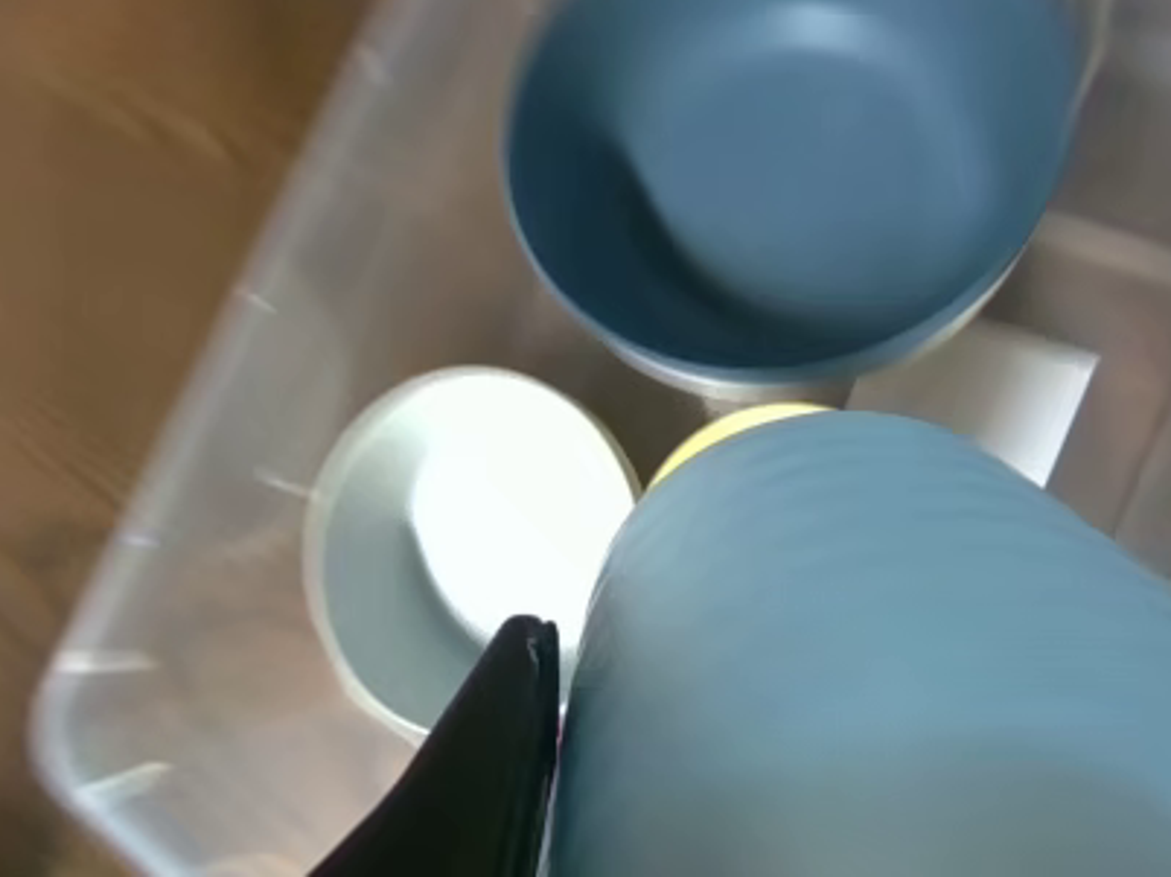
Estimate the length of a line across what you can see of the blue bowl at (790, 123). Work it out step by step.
Real span ≈ 16.1 cm
Edges: (521, 85), (1059, 168)
Span in pixels = √((1059 − 521)² + (168 − 85)²) = 544 px
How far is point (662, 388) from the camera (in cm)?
37.1
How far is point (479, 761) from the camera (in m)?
0.064
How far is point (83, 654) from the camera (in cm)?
27.8
